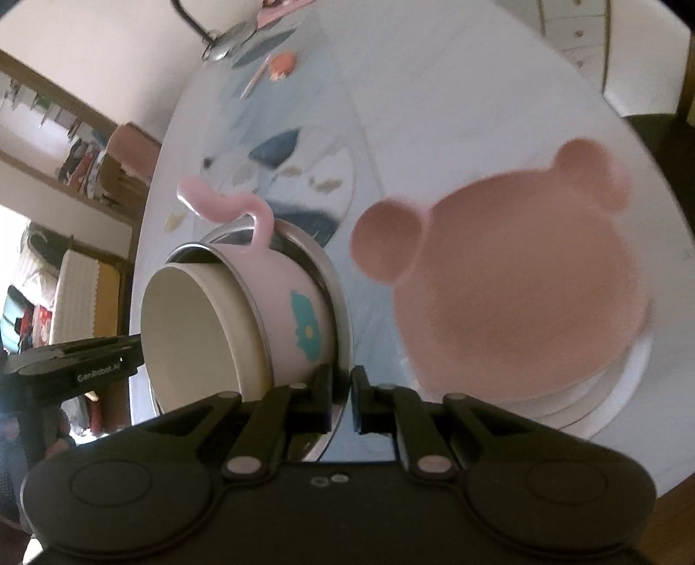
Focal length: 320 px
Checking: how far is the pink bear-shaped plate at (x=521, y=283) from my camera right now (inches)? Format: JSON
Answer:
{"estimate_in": 8.1}
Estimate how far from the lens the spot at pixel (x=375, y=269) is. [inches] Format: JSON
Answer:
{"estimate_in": 9.7}
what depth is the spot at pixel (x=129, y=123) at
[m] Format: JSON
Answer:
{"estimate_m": 0.963}
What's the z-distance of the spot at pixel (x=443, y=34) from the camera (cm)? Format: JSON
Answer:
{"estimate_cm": 35.0}
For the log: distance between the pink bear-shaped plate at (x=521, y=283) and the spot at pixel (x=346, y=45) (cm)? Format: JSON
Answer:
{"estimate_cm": 50.1}
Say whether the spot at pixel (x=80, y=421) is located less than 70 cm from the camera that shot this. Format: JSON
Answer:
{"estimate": false}
